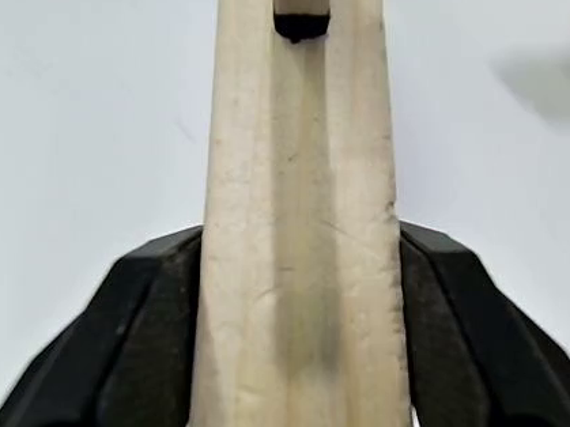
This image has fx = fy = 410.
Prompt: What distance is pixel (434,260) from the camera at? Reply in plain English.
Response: Maybe 6.9 centimeters.

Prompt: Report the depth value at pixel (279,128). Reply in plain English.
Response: The depth is 9.3 centimeters.

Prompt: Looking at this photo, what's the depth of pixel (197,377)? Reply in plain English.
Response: It's 7.7 centimeters away.

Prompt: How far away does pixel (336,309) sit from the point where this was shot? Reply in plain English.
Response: Pixel (336,309) sits about 7.9 centimeters away.

